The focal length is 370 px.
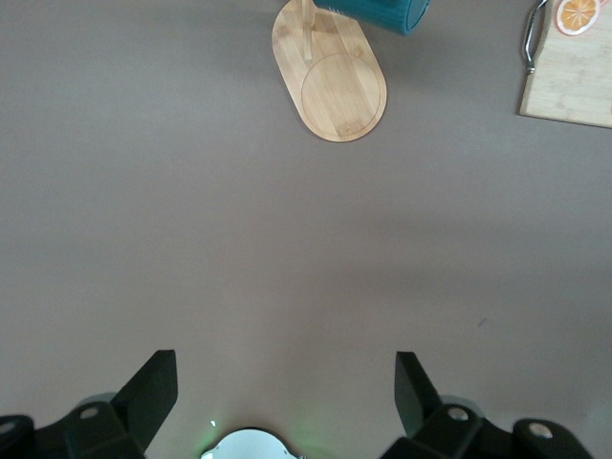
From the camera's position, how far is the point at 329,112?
22.11 inches

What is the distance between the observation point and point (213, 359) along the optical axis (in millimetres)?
655

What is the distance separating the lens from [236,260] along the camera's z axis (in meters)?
0.618

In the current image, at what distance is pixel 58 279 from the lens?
62.0cm

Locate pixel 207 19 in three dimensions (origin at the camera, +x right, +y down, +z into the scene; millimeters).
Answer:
(-149, -315, 541)

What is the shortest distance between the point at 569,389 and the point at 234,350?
61.8 centimetres

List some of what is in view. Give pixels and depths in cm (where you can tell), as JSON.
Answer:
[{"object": "rack", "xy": [329, 80], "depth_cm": 55.2}, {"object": "cup", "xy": [382, 14]}]

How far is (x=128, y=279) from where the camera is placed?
0.622 metres

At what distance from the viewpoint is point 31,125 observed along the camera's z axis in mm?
568

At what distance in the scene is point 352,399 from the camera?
0.676 meters

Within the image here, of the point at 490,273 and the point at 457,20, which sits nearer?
the point at 457,20

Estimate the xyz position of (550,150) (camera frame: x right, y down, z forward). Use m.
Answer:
(0.387, -0.133, 0.589)

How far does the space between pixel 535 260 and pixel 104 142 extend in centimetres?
73.1

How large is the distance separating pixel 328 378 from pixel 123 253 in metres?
0.414

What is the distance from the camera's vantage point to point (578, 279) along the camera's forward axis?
635 mm

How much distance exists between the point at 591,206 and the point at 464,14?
37.2 centimetres

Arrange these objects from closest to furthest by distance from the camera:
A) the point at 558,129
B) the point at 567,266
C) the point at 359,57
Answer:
the point at 359,57 → the point at 558,129 → the point at 567,266
